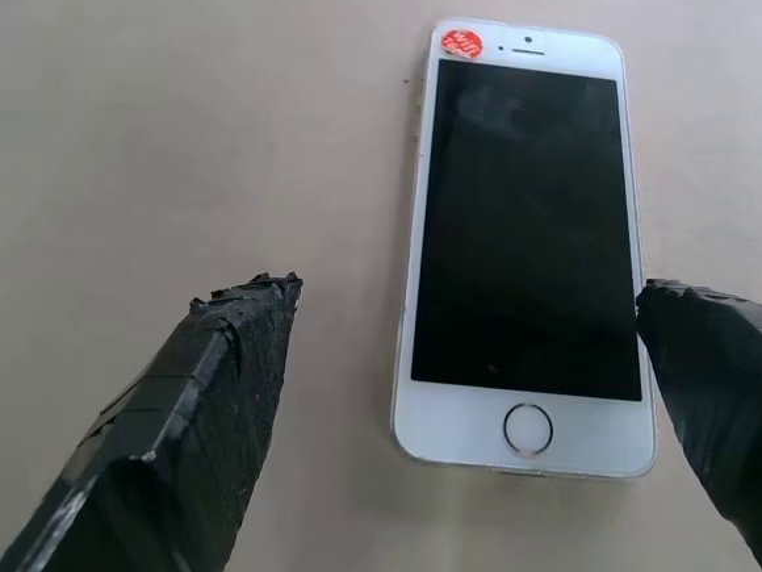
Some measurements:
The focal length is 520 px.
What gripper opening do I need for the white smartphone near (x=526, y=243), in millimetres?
Around 54 mm across.
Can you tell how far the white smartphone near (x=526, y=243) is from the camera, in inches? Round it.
The white smartphone near (x=526, y=243) sits about 5 in away.
